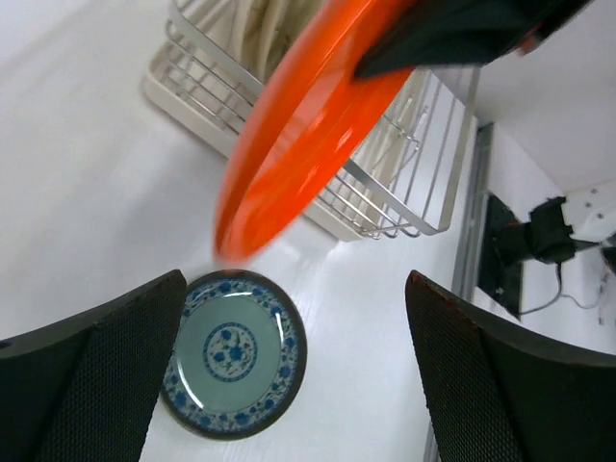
Input: How far apart are point (395, 257) and the blue-grey plate seen at (231, 351) in real space, point to point in centimeters? Round it. Just the number.
Output: 26
Input: Of the blue-grey plate seen at (231, 351) and point (57, 437), which has the smaller depth?
Output: point (57, 437)
Input: Camera-wise, point (420, 188) or point (13, 323), which is closer?
Output: point (13, 323)
Input: depth from camera for point (563, 326)
[centimeters] Round it. Just the number.
Output: 72
